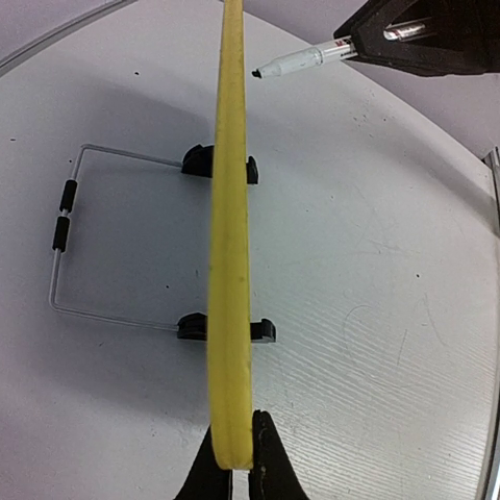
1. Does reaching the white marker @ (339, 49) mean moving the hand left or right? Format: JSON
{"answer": "right"}
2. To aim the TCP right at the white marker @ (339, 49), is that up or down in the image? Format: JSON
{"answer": "up"}
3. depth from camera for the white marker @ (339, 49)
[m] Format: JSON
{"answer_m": 0.140}
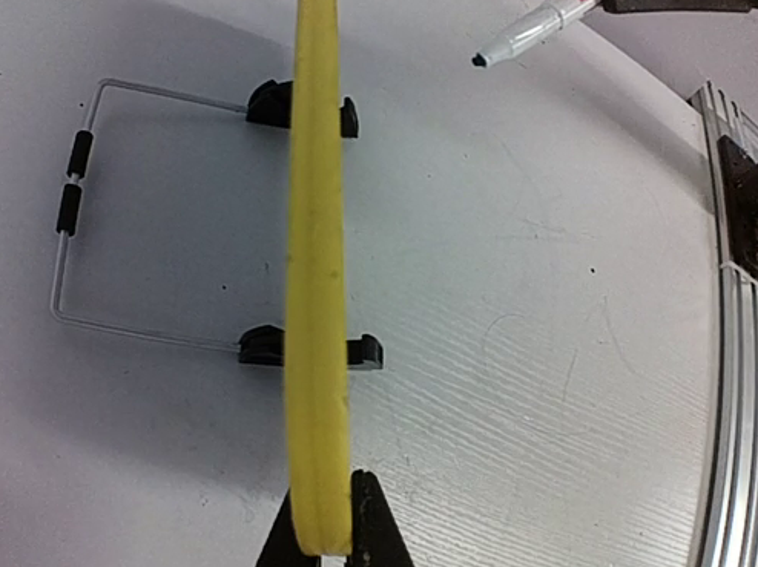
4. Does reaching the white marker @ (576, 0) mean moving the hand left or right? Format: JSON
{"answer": "right"}
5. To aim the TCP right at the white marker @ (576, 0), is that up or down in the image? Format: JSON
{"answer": "up"}
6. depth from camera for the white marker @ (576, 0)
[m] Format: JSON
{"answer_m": 0.135}
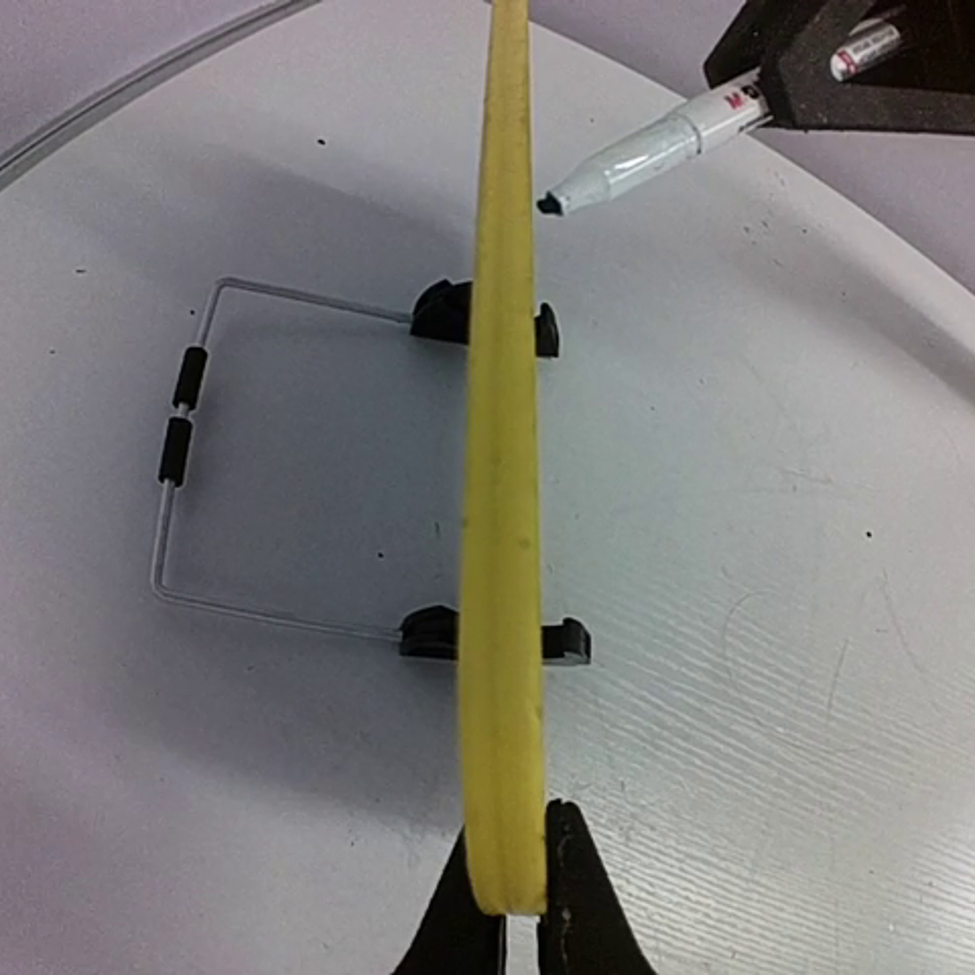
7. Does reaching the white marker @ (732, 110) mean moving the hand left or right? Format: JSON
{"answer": "right"}
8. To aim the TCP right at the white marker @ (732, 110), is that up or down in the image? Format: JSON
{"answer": "up"}
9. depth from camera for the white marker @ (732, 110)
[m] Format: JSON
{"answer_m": 0.109}
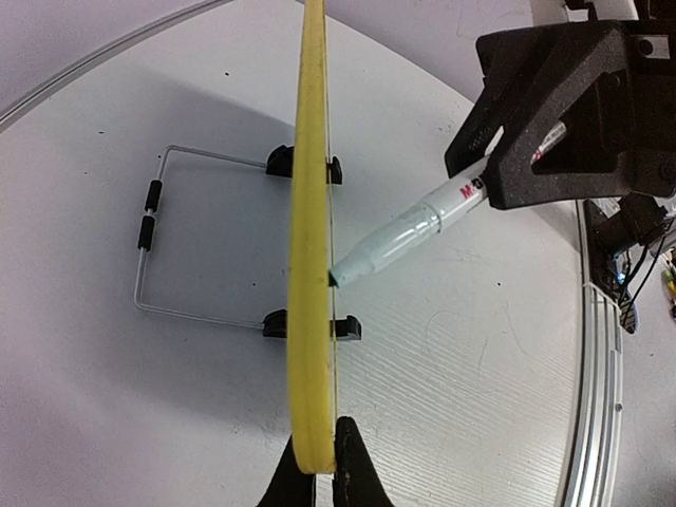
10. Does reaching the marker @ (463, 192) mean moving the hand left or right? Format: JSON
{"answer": "right"}
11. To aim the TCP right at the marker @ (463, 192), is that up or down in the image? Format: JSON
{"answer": "up"}
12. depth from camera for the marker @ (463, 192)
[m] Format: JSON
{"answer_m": 0.088}
